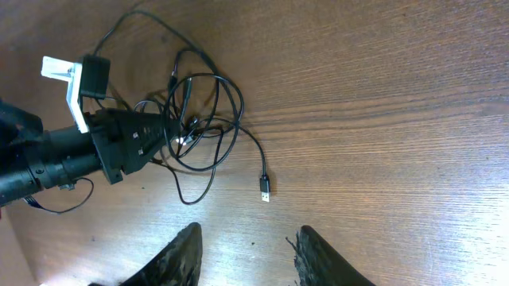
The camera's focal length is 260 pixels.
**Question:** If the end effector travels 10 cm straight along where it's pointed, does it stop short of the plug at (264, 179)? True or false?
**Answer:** True.

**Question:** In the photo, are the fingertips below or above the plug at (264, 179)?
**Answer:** Below.

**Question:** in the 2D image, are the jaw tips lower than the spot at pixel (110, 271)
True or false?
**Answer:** False.

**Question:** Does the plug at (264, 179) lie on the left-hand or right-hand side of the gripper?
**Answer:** right

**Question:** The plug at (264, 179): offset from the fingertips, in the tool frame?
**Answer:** Right by 1.4 cm, then down by 11.0 cm, then forward by 20.9 cm.

